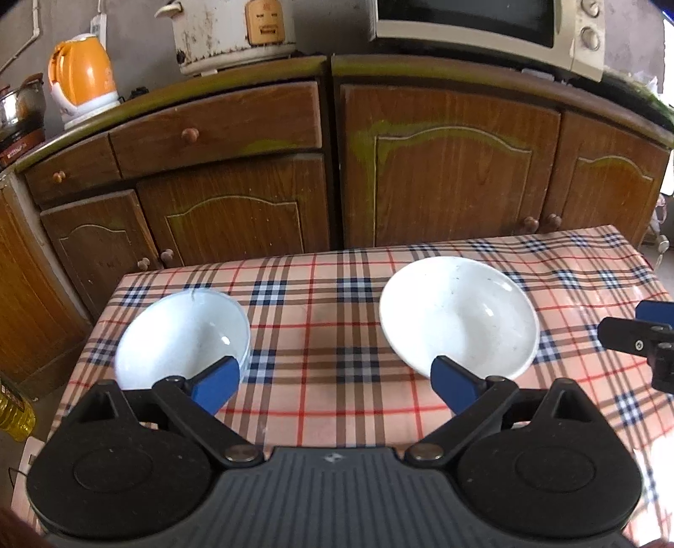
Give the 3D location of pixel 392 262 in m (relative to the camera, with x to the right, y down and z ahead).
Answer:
(0.073, -0.032, 0.404)

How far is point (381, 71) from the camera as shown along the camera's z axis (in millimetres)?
363

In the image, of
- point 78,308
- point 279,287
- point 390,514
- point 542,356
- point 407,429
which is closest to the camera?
point 390,514

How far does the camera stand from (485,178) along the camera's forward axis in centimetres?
46.6

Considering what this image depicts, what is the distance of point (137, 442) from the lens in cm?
5.7

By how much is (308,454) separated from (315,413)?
21.5cm

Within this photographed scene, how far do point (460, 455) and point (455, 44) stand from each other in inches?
22.86

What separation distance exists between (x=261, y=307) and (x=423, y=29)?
1.639ft

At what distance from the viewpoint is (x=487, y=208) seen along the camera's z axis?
0.50 meters

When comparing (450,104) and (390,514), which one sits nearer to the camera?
(390,514)

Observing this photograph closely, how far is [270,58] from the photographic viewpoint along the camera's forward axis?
19.83 inches

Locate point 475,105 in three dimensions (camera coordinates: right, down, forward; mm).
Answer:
(214, -279, 387)

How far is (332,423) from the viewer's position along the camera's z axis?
25.5 cm

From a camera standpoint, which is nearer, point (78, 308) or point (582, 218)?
point (582, 218)

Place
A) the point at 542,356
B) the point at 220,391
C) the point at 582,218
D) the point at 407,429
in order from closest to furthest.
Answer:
the point at 220,391 → the point at 407,429 → the point at 542,356 → the point at 582,218

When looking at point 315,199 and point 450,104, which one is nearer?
point 450,104

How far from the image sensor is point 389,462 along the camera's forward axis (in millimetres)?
58

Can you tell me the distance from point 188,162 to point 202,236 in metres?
0.17

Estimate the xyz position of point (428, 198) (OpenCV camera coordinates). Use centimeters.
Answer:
(15.7, -15.1, 50.3)

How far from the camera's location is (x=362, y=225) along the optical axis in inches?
21.51

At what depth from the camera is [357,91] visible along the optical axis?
1.288ft

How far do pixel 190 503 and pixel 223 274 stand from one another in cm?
38.7

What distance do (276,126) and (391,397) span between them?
38.9cm
